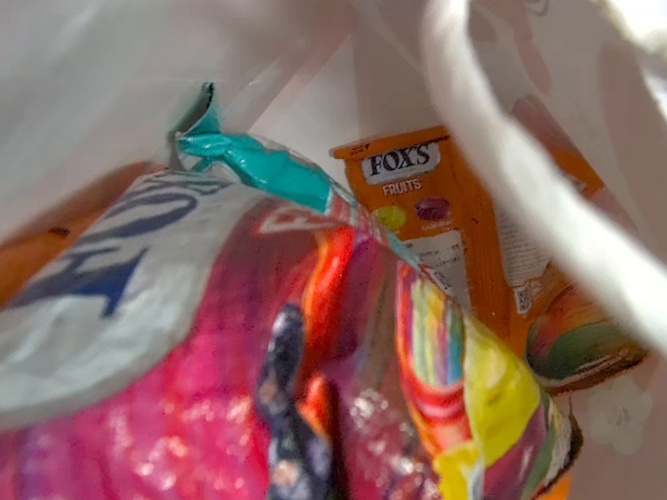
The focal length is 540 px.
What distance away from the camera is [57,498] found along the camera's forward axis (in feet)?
0.240

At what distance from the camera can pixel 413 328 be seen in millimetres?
79

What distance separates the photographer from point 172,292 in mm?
84

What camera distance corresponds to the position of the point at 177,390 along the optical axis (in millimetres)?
76

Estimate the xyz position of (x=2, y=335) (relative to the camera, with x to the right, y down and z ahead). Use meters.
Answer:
(-0.042, 0.010, 0.086)

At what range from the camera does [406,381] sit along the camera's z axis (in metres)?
0.076

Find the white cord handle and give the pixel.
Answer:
(540, 223)

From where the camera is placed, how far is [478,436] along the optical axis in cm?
8.2

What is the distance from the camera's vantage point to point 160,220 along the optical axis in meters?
0.090

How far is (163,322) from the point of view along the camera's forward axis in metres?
0.082

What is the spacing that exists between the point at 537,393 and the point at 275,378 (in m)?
0.048

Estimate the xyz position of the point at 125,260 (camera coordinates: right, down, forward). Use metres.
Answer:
(-0.029, 0.001, 0.089)

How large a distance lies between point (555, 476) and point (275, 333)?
0.063 m
